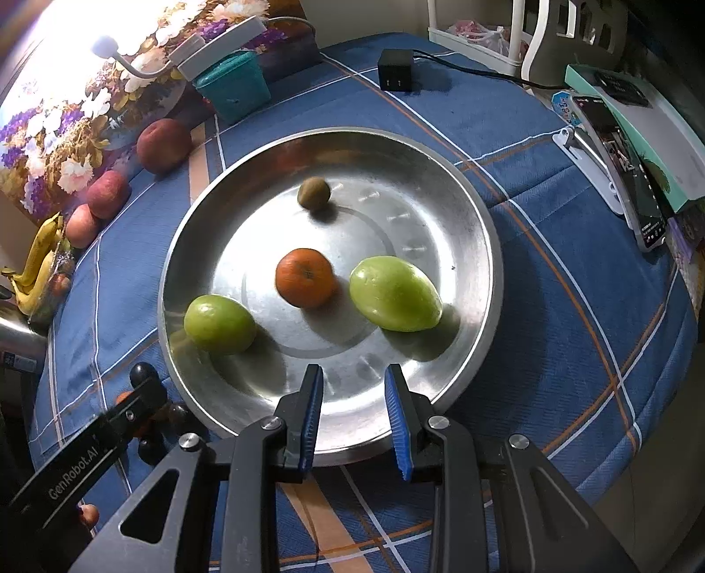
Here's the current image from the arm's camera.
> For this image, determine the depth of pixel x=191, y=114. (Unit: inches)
11.1 in.
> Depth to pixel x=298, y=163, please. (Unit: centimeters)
20.2 cm.
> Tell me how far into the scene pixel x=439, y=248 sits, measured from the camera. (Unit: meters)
0.171 m.
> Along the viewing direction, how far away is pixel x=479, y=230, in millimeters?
143 mm.
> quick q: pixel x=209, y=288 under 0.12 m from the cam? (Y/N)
N.
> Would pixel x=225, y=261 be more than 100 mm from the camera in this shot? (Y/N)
Y.
